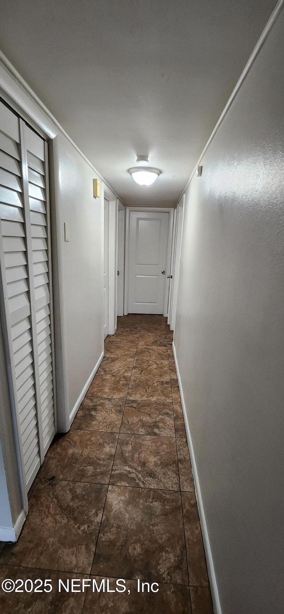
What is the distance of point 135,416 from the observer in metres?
2.09

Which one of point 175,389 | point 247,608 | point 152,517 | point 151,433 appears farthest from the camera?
point 175,389

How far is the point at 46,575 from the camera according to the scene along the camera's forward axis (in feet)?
3.47

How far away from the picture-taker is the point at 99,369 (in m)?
2.83

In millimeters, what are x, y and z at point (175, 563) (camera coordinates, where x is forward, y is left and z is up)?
(1121, -151, -1145)

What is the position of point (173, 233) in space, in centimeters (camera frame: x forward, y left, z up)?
(423, -53, 123)

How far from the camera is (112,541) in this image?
1189 mm

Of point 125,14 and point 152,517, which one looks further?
point 152,517

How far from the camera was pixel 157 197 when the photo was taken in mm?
3520

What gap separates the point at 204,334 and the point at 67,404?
3.63 feet

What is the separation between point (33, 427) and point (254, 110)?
1730 millimetres

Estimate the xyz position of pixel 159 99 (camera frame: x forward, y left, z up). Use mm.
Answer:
(1143, -78, 945)

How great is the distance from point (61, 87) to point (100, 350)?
2.39m

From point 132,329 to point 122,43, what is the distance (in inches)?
140

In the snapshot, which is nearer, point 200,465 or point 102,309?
point 200,465

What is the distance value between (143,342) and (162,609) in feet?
9.04

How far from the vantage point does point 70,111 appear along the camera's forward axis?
1288 millimetres

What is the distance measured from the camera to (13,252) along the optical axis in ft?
3.61

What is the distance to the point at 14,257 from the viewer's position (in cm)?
111

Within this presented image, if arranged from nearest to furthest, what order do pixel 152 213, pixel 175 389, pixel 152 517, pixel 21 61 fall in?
pixel 21 61 → pixel 152 517 → pixel 175 389 → pixel 152 213

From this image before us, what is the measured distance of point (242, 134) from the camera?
951 millimetres

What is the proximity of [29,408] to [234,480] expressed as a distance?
1025 millimetres

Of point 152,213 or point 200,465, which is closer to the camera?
point 200,465
